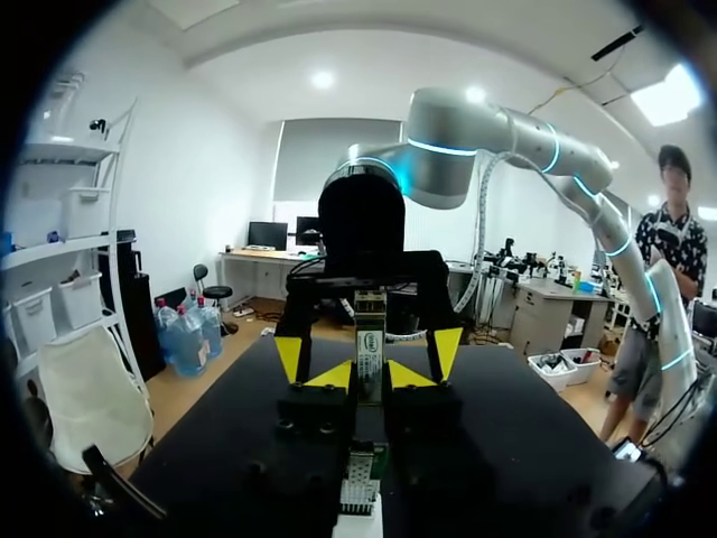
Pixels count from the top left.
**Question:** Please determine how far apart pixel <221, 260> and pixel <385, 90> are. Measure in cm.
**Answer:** 266cm

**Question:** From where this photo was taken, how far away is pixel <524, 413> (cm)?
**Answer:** 30cm

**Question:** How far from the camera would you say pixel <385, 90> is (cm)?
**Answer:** 191cm

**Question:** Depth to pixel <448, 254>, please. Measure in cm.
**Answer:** 285cm

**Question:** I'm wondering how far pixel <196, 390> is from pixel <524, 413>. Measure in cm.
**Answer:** 172cm

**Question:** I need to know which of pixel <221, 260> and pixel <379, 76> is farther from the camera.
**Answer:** Pixel <221, 260>

